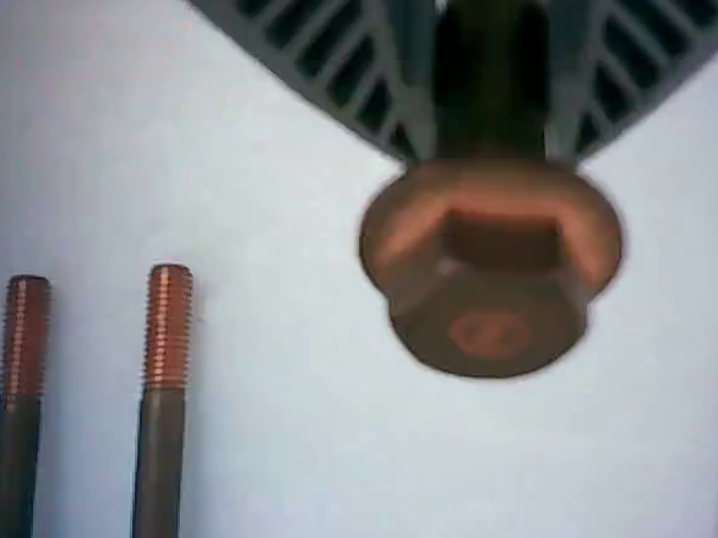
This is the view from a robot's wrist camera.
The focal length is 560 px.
Prompt: Is it the surface at <83, 56> or the surface at <293, 435> that's closer to the camera?
Response: the surface at <83, 56>

Prompt: what is distance between the surface at <629, 219> and the surface at <86, 444>
[inches] Don't use digits.
Response: eleven inches

Prompt: Depth of the surface at <652, 226> from the viewer? [inches] Don't use digits.
Response: eleven inches

Prompt: Camera-to-surface at <511, 390> range? [inches] Don't use digits.
Response: eleven inches

Prompt: How far away from the viewer does the surface at <245, 536> sit? [inches] Don't use digits.
Response: eleven inches

Prompt: Depth estimate for the surface at <629, 219>, please. [inches] Don't use digits.
Response: eleven inches

Prompt: The surface at <86, 444> is less than 5.2 inches from camera, true?
Response: no

